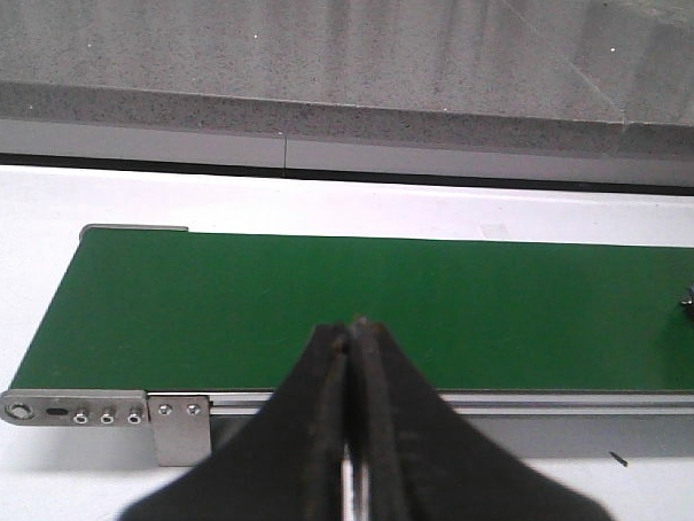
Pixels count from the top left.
Depth comparison of the spot at pixel x=684, y=300 and the spot at pixel x=636, y=228: the farther is the spot at pixel x=636, y=228.
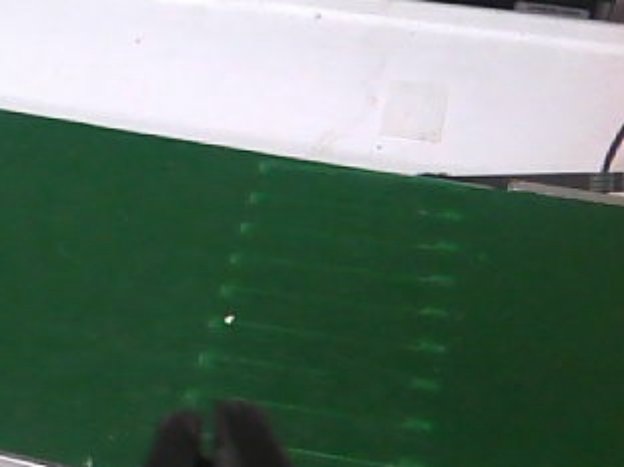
Depth comparison of the spot at pixel x=215, y=189 and the spot at pixel x=342, y=113: the farther is the spot at pixel x=342, y=113.
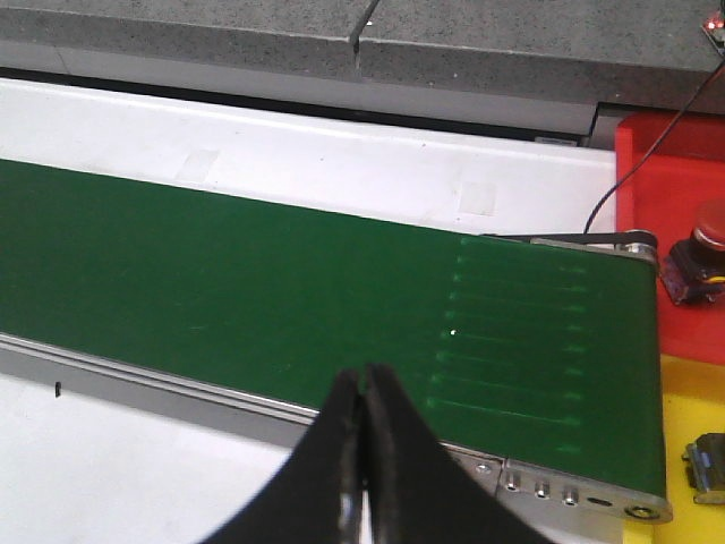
Depth comparison of the spot at pixel x=571, y=431 and the spot at pixel x=454, y=306: the farther is the spot at pixel x=454, y=306.
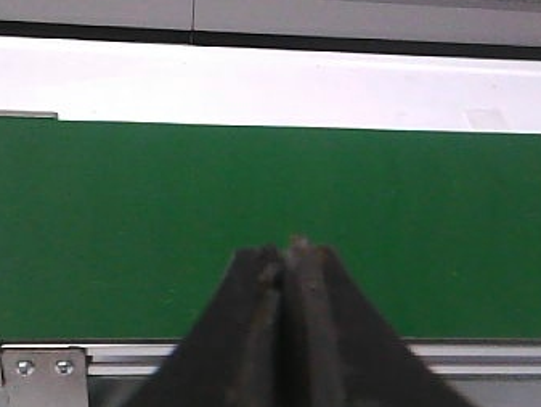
Depth comparison of the spot at pixel x=292, y=110 and the spot at pixel x=376, y=216: the farther is the spot at pixel x=292, y=110.
